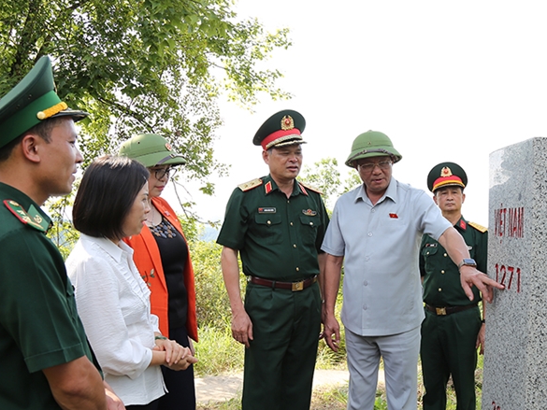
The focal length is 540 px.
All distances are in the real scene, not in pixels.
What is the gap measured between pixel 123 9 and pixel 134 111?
157 centimetres

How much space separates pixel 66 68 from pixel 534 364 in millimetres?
5804

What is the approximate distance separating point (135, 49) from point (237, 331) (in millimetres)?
4640

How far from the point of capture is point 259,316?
3.28m

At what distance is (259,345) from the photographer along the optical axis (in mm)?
3282

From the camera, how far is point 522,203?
2.22 meters

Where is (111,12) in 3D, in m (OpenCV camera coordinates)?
(-2.02, -2.42, 7.15)

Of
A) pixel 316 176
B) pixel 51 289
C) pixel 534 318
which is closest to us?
pixel 51 289

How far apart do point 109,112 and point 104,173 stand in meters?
6.71

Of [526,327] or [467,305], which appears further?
[467,305]

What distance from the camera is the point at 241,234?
3391 mm

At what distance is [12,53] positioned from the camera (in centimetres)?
668

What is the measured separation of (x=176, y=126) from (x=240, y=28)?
2105 mm

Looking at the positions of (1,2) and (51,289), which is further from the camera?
(1,2)

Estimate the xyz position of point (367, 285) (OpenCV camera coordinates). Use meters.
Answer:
(0.57, 0.48, 3.21)

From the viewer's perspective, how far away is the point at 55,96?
1737 millimetres

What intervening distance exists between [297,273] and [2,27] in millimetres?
5535

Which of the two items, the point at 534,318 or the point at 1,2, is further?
the point at 1,2

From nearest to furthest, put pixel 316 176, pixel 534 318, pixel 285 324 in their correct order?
pixel 534 318
pixel 285 324
pixel 316 176

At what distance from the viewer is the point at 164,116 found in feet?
28.3

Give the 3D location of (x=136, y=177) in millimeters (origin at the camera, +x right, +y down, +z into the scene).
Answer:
(-516, -101, 2124)

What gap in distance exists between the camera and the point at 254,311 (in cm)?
330

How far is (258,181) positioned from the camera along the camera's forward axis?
3519mm
